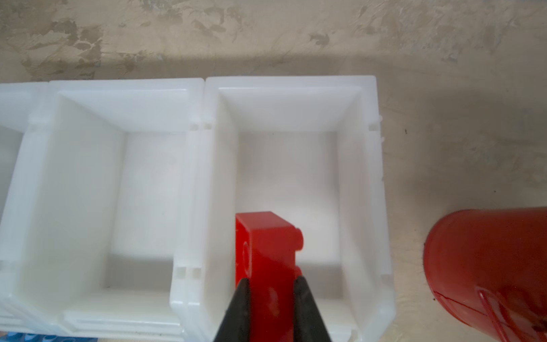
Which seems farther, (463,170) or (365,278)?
(463,170)

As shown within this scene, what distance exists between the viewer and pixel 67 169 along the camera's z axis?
0.567 ft

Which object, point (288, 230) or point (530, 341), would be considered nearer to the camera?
point (288, 230)

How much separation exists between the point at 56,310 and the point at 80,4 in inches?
12.90

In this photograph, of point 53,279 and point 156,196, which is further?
point 156,196

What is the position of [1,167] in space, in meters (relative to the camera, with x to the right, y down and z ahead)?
(-0.276, -0.004, 0.227)

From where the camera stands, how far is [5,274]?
143 mm

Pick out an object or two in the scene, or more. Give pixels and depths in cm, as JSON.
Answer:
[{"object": "red cup", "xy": [511, 266], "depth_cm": 12.9}]

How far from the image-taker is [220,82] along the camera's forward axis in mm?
160

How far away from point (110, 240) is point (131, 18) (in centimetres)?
24.5

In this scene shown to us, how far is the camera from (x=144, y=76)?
25.6 cm

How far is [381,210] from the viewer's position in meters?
0.140

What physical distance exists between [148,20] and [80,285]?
0.897 ft

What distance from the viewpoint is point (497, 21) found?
0.247m

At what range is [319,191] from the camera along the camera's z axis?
0.215 m

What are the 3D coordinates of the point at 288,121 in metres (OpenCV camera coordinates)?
(0.013, -0.041, 0.203)

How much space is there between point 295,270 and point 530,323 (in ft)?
0.407

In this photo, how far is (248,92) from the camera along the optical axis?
0.160m
